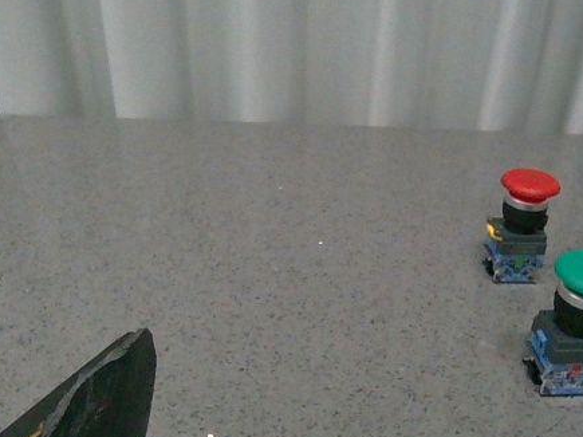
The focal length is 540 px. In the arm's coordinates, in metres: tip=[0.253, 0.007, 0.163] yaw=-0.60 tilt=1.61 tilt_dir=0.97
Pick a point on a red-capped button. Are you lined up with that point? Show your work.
Red-capped button: at (530, 186)
Going straight down, the gripper lands: below the image
Error right in the image ~ 0.135 m
Error up in the image ~ 0.243 m
Image right, in the arm's axes = (cos(yaw), sin(yaw)) = (cos(-0.60), sin(-0.60)) = (0.825, -0.565)
Image up, in the arm's axes = (-sin(yaw), cos(yaw)) = (0.565, 0.825)
Move = error right * image right + error up * image up = 0.135 * (0.825, -0.565) + 0.243 * (0.565, 0.825) = (0.249, 0.124) m
Target = tip + move = (0.253, 0.007) + (0.249, 0.124) = (0.502, 0.131) m
Distance to move = sqrt(0.249**2 + 0.124**2) = 0.278 m
Lined up (within 0.02 m)? 0.278 >= 0.02, so no
